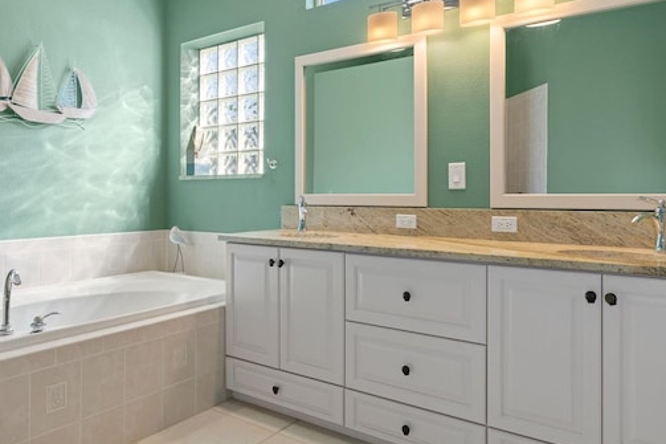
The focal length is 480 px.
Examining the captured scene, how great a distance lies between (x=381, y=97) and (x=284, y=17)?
0.92m

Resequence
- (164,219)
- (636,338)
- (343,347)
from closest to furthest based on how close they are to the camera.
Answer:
1. (636,338)
2. (343,347)
3. (164,219)

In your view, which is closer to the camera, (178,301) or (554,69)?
(554,69)

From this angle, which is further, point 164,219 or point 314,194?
point 164,219

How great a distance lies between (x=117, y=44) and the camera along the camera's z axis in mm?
3252

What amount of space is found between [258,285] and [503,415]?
1.22 m

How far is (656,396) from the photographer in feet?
4.97

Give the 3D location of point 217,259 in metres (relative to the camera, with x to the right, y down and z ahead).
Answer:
(-0.81, 0.26, 3.38)

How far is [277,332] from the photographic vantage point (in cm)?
235

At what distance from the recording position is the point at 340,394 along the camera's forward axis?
7.09 feet

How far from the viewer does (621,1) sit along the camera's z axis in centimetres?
200

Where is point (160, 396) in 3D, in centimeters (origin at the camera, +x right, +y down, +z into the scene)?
(-80, 81, 226)

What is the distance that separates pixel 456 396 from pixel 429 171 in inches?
43.7

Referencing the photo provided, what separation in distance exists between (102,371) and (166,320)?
36 cm

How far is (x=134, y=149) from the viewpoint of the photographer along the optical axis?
3420 mm

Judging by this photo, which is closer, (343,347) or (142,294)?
(343,347)

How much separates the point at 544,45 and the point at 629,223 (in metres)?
0.86

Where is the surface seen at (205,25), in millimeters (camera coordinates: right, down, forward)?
(-916, -1412, 3390)

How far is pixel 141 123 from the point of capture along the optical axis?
3455 millimetres

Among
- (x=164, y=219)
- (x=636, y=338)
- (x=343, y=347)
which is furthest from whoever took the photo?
(x=164, y=219)

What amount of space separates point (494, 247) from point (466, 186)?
48 centimetres

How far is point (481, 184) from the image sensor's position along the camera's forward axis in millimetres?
2348

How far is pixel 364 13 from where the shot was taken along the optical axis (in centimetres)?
267
